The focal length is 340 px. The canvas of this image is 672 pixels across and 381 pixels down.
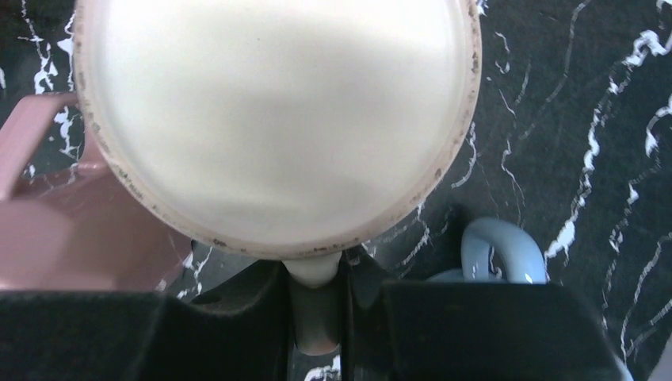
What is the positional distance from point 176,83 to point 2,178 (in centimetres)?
8.7

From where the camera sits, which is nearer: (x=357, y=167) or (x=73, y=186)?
(x=357, y=167)

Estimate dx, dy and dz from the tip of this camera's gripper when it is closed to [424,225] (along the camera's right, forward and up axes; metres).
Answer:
(0.063, 0.068, -0.002)

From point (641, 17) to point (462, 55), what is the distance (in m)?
0.201

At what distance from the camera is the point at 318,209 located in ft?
0.292

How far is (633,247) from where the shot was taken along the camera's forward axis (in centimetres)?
23.1

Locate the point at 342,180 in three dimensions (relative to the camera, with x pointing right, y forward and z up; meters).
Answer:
(0.002, 0.088, 0.003)

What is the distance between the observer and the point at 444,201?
215mm

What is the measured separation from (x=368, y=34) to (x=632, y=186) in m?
0.235

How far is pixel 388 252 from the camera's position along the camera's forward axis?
21.9 centimetres

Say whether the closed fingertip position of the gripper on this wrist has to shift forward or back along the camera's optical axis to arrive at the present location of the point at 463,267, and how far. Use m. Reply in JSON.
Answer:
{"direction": "forward", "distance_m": 0.062}

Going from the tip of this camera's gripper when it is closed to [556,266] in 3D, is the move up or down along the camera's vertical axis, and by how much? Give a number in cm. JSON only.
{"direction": "down", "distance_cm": 3.1}

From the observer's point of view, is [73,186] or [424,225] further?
[424,225]

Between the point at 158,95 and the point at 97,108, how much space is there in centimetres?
1.5

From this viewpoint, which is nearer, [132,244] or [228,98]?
[228,98]

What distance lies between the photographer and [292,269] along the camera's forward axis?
99 mm

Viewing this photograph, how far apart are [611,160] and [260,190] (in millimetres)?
236

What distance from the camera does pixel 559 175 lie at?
8.54 inches

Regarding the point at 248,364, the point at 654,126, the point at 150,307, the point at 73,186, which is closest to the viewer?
the point at 150,307

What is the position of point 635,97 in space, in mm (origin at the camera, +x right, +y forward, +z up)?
(185, 210, 60)

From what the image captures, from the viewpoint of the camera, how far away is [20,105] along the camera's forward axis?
0.135 metres

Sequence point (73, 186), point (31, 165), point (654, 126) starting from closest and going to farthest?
point (73, 186) < point (31, 165) < point (654, 126)

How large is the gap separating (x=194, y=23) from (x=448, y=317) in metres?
0.085

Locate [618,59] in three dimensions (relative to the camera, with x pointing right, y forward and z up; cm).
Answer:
(17.0, 20.5, 8.1)

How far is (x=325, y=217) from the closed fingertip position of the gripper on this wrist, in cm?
6.1

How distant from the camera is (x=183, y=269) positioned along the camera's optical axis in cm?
21.1

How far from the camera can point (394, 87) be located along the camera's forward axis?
0.277 feet
